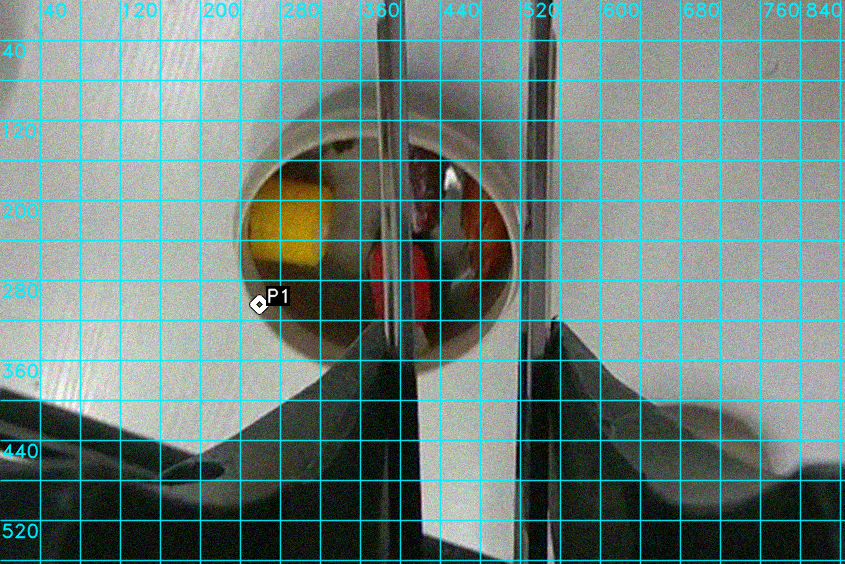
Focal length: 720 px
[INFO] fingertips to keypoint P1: 0.166 meters
